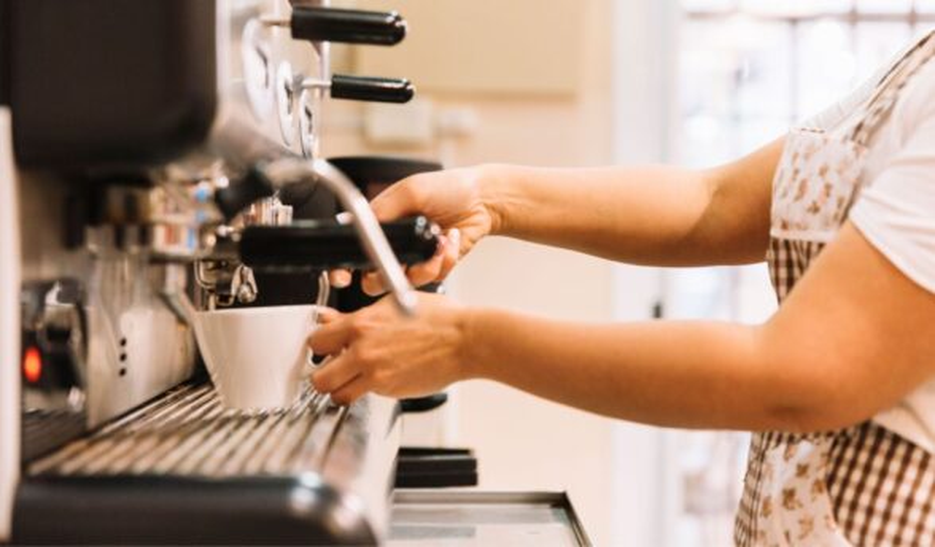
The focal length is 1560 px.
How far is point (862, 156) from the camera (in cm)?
121.6
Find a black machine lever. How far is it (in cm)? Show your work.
Pixel: (331, 245)
Edge pixels: (239, 248), (438, 239)
Span in pixels = √((438 - 239)² + (248 - 239)²) = 199 px
Actual span ≈ 13.2 cm
Depth = focal length · actual span / span in pixels = 1560 · 13.2 / 199 = 103.5 cm
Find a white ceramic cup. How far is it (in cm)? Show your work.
Pixel: (256, 353)
Edge pixels: (199, 345), (307, 361)
Span in pixels = √((307 - 199)² + (361 - 345)²) = 109 px
Actual span ≈ 8.0 cm
Depth = focal length · actual span / span in pixels = 1560 · 8.0 / 109 = 114.5 cm
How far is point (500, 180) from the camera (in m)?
1.442
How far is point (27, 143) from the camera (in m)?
0.977
